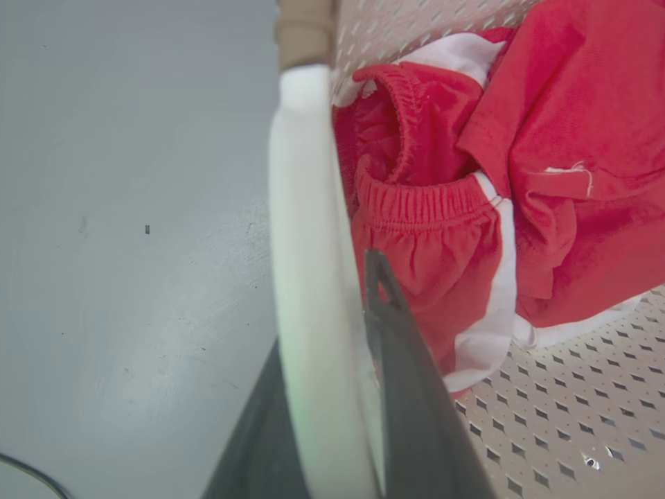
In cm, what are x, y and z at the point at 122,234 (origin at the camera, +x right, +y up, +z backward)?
(-25.4, 1.8, -42.6)

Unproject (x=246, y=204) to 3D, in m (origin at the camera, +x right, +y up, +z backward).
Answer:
(-0.106, 0.056, -0.428)

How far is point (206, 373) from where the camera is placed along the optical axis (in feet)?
1.461

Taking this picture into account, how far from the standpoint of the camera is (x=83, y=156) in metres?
0.425

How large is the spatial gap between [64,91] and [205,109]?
173 millimetres

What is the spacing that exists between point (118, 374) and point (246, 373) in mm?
158

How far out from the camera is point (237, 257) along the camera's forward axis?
433 mm

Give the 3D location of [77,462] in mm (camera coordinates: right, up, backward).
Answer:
(-322, -269, -441)

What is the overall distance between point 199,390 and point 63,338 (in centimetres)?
17.9

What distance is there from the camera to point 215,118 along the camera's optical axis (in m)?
0.425

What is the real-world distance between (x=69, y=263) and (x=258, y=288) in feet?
0.754

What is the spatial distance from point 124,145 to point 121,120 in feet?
0.099

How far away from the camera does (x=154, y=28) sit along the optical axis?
1.365 feet

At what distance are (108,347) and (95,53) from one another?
1.193ft

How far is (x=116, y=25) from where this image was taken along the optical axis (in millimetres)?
414

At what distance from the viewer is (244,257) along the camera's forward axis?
0.434 metres

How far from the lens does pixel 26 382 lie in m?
0.439

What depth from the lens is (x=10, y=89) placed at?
41.9 cm
